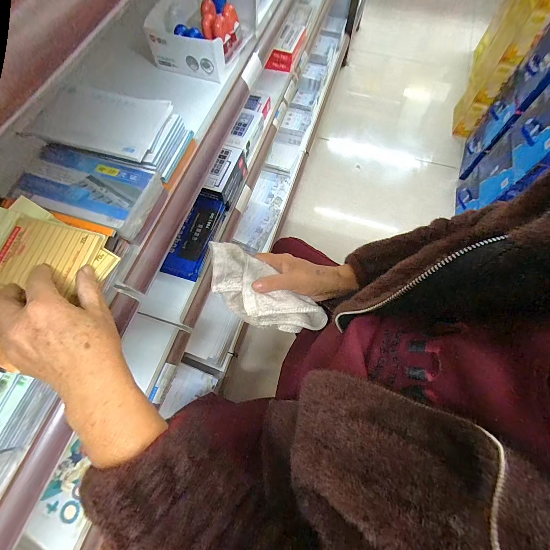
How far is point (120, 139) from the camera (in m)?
0.381
